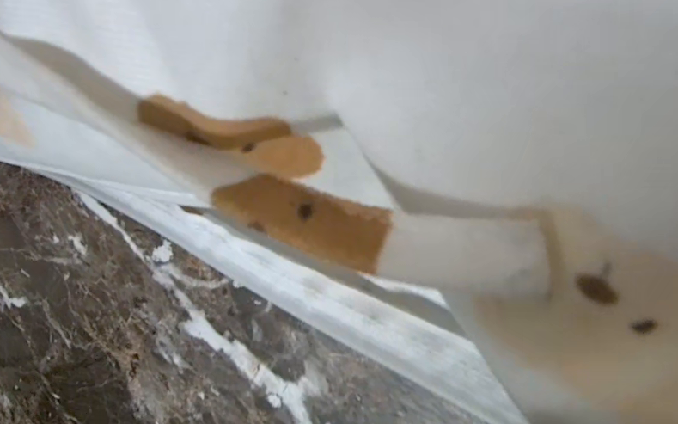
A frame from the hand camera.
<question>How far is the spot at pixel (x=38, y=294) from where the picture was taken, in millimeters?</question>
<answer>Close to 277 millimeters.</answer>
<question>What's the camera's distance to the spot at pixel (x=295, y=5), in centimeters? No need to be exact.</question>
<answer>It's 8 centimeters away.</answer>
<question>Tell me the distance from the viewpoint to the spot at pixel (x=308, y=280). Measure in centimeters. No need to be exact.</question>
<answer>17 centimeters from the camera.</answer>
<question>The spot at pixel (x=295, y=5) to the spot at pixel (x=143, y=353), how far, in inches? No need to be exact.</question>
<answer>That's roughly 8 inches.</answer>
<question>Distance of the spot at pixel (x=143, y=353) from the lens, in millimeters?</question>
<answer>Estimated at 237 millimeters.</answer>
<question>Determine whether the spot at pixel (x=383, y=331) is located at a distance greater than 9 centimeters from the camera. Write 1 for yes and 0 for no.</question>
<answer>1</answer>
